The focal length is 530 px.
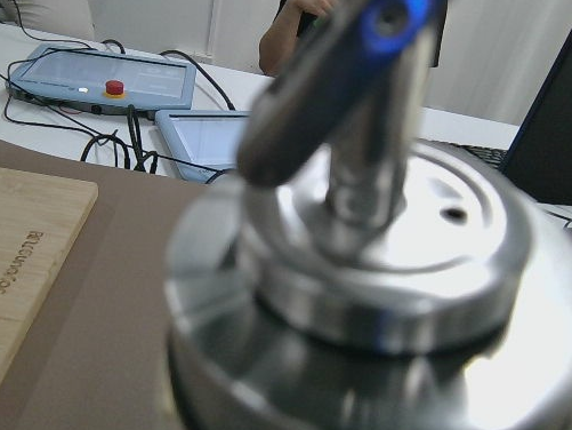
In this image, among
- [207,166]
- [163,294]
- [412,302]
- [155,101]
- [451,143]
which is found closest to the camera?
[412,302]

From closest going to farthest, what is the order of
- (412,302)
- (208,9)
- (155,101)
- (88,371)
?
(412,302), (88,371), (155,101), (208,9)

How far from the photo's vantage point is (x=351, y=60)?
89mm

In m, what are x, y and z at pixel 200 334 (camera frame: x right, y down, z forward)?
(-0.018, 0.025, 0.110)

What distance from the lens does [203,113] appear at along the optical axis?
0.855m

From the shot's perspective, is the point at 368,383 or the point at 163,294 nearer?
the point at 368,383

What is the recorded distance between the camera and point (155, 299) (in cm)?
39.1

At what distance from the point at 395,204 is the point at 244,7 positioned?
2.324 metres

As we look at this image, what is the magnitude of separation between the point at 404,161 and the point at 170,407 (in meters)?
0.077

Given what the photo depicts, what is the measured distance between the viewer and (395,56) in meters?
0.089

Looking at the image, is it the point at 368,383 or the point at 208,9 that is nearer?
the point at 368,383

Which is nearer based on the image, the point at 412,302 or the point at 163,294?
the point at 412,302

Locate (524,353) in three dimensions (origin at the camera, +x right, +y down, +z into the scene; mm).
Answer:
(49, 28, 110)

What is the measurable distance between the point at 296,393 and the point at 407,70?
0.063 m

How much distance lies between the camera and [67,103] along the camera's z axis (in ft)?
2.770

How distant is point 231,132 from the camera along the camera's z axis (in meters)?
0.825

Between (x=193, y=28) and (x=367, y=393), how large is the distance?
237.6 centimetres

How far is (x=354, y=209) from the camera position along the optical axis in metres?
0.113

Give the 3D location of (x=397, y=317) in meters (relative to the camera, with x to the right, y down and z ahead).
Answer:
(0.021, 0.019, 0.100)

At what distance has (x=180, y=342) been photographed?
0.111 meters

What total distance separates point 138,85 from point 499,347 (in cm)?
88.7

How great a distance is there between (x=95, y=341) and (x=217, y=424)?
0.269 meters

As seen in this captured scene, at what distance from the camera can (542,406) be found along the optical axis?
0.104 m
